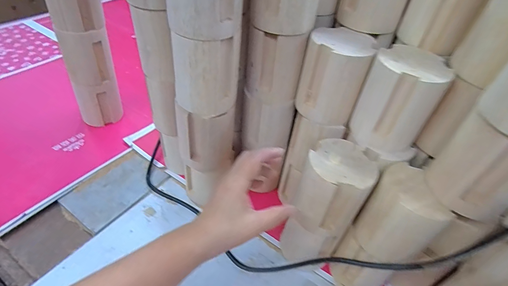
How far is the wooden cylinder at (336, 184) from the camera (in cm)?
36.7
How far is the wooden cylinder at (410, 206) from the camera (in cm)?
35.1
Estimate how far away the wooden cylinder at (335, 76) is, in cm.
37.8
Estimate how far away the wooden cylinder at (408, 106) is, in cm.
35.2
